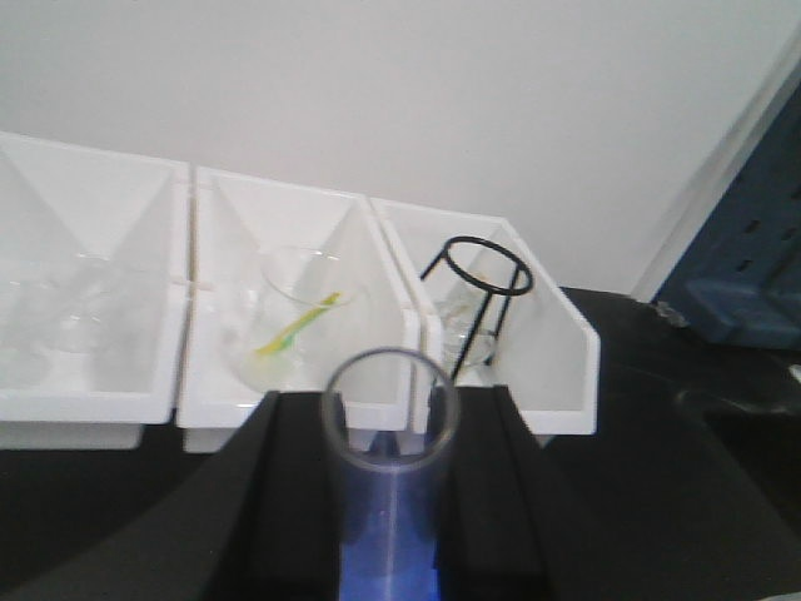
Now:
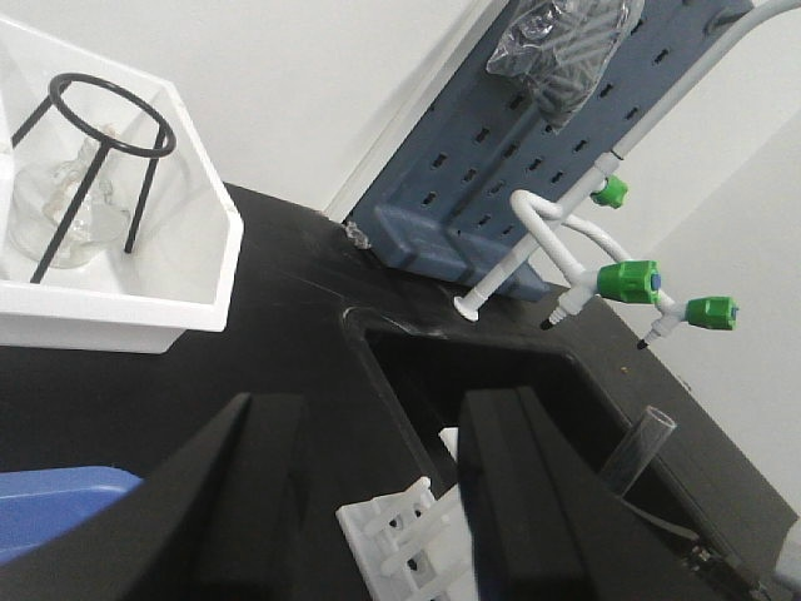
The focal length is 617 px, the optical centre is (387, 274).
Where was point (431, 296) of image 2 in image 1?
[764, 368]
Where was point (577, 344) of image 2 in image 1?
out of view
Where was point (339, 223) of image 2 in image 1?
[648, 303]
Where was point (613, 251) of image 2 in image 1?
out of view
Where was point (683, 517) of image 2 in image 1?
out of view
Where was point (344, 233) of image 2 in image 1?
[656, 313]
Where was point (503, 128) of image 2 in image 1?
out of view
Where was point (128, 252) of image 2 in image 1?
[488, 364]
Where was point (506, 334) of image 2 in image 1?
out of view
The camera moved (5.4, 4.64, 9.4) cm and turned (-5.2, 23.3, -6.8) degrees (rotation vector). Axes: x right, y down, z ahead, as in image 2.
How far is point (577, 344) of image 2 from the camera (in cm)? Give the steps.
Match in image 1: out of view, so can't triangulate
Depth ≈ 106.9 cm
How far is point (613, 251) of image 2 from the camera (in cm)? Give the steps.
Match in image 1: out of view, so can't triangulate
Depth ≈ 84.3 cm
